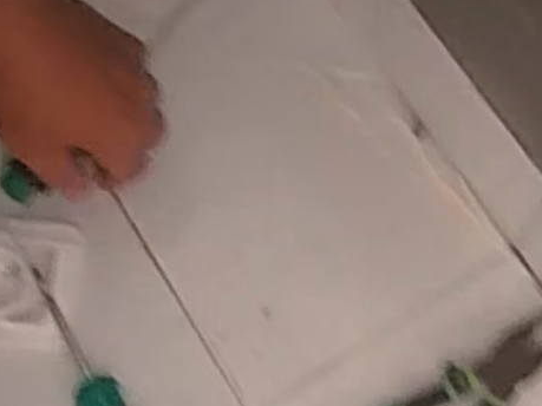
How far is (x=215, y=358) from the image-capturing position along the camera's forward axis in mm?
550

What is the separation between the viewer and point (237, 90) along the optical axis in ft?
1.952

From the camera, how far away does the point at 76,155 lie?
489 mm

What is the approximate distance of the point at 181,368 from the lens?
54.8cm

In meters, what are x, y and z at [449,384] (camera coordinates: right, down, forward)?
(0.103, 0.105, 0.524)

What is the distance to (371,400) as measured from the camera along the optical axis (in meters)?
0.530

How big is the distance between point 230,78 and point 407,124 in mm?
120

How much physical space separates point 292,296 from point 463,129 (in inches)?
5.92

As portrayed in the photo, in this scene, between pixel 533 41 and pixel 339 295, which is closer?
pixel 533 41

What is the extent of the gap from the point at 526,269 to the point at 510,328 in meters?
0.040

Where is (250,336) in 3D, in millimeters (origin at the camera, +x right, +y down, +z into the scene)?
(-12, 82, 553)

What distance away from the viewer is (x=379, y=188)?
0.575m

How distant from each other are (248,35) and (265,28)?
0.47 inches

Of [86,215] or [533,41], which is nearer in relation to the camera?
[533,41]

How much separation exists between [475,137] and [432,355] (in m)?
0.139

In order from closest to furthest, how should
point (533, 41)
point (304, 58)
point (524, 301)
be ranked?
point (533, 41)
point (524, 301)
point (304, 58)

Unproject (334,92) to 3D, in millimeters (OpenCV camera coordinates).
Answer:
(42, -72, 590)

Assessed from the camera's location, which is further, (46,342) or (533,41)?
(46,342)

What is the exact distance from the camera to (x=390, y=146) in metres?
0.579

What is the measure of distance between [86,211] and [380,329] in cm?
19.7

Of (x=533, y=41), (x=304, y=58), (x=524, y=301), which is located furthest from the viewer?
(x=304, y=58)

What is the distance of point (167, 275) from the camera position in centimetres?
56.4

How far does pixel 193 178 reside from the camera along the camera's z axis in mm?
584
